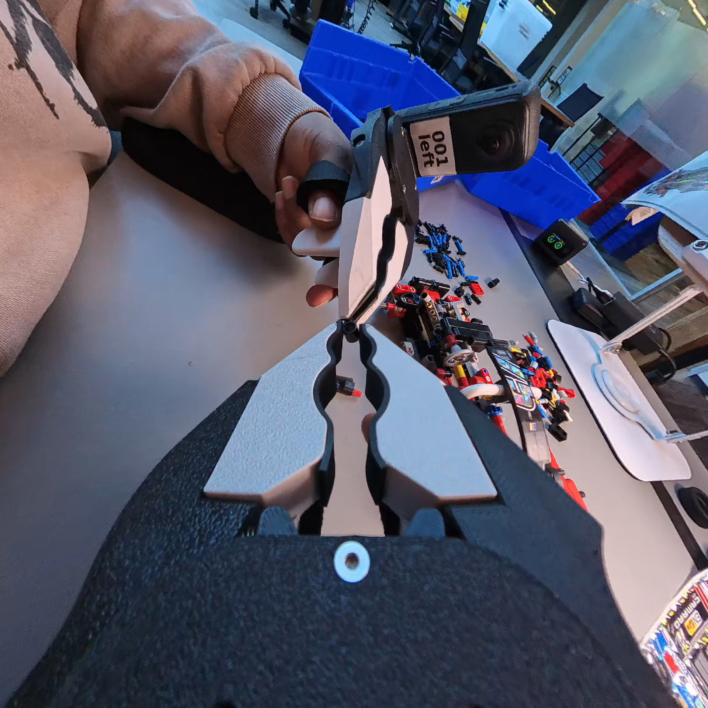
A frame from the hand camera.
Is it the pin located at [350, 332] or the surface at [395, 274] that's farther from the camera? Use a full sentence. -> In this photo, of the pin located at [350, 332] and the surface at [395, 274], the more distant one is the surface at [395, 274].
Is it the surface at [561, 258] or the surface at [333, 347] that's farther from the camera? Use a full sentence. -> In this photo, of the surface at [561, 258] and the surface at [333, 347], the more distant one is the surface at [561, 258].
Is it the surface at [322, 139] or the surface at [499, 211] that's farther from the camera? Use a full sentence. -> In this photo, of the surface at [322, 139] and the surface at [499, 211], the more distant one is the surface at [499, 211].
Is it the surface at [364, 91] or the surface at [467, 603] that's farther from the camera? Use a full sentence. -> In this photo, of the surface at [364, 91] and the surface at [467, 603], the more distant one is the surface at [364, 91].
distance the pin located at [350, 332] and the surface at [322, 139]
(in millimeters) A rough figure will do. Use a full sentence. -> A straight line from the pin located at [350, 332] to the surface at [322, 139] would be 160 mm long.
